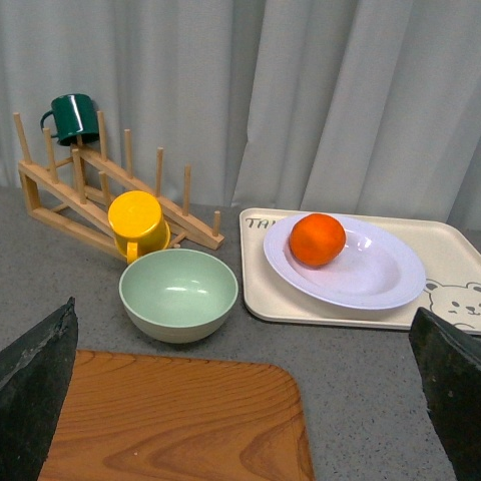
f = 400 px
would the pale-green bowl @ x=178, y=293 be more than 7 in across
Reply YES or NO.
NO

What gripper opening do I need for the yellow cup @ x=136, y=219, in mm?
~64 mm

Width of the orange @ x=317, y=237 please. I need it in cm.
~8 cm

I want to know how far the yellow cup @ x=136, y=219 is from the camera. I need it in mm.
~498 mm

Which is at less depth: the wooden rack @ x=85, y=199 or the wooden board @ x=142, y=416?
The wooden board

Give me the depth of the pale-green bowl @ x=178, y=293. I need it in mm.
~521 mm

